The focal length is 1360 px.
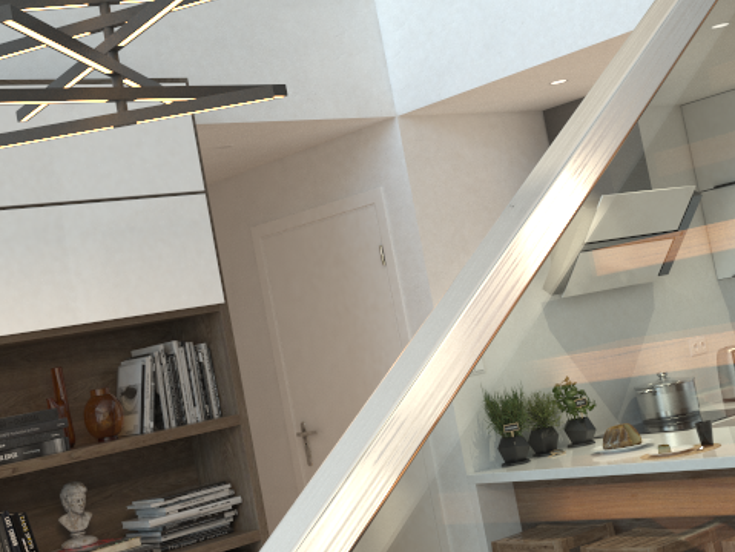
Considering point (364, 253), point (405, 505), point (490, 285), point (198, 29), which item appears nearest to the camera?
point (405, 505)

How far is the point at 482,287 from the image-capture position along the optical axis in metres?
0.67

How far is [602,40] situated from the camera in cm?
498

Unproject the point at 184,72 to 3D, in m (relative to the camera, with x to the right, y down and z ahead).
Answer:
(-0.69, -0.77, 5.13)

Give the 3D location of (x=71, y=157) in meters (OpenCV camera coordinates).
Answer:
(-0.95, -0.38, 4.35)

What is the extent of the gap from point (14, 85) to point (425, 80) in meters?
1.96

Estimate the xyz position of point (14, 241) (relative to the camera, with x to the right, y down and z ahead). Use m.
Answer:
(-1.08, -0.11, 4.18)

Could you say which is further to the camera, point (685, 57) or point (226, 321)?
point (226, 321)

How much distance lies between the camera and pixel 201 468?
485cm

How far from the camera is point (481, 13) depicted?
541 centimetres

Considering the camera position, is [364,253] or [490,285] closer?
[490,285]

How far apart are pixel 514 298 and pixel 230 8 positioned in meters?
4.79

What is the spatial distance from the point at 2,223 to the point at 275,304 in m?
2.53

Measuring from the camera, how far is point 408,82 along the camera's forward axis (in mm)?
5748

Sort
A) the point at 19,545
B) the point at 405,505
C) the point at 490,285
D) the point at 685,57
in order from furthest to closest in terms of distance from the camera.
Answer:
1. the point at 19,545
2. the point at 685,57
3. the point at 490,285
4. the point at 405,505

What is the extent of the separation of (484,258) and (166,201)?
3946mm

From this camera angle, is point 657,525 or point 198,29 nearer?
point 657,525

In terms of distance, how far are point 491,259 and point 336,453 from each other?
5.3 inches

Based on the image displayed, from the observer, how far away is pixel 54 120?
4.33m

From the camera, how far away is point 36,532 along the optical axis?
443cm

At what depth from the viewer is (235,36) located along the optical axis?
531 cm

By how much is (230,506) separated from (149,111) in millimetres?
2254

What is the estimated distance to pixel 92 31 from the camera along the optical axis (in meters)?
2.71
